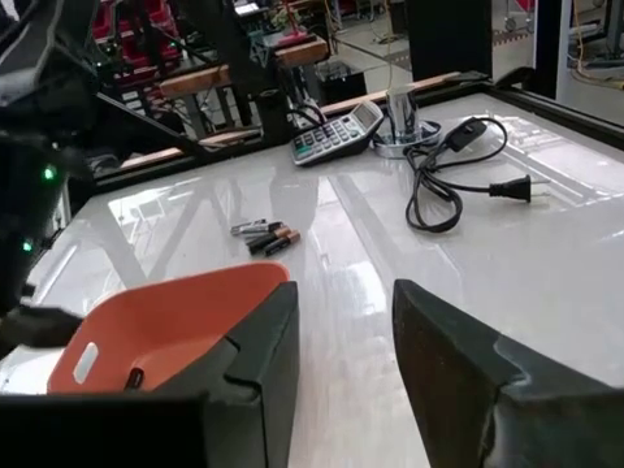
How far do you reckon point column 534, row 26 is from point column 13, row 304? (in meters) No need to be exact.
Roughly 2.76 meters in a straight line.

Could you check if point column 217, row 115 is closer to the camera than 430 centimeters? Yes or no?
yes

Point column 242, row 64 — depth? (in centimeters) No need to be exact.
Somewhere near 63 centimeters.

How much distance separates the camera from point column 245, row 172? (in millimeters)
About 653 millimeters from the camera.

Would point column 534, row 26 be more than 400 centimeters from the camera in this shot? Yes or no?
no

